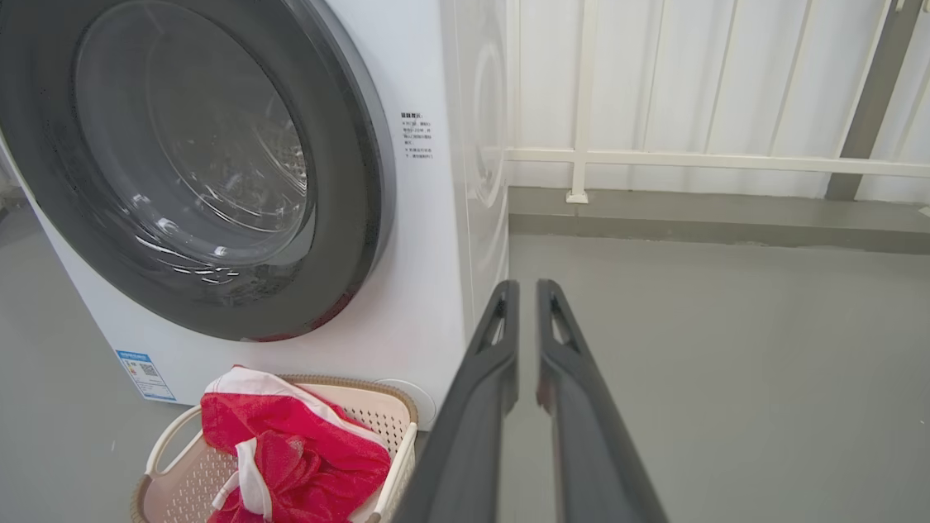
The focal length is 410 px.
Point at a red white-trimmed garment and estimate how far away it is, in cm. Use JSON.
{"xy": [313, 458], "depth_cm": 54.1}
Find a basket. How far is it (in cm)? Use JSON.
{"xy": [178, 488], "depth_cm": 49.4}
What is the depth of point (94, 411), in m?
0.725
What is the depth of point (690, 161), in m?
1.339
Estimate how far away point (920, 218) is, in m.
1.278
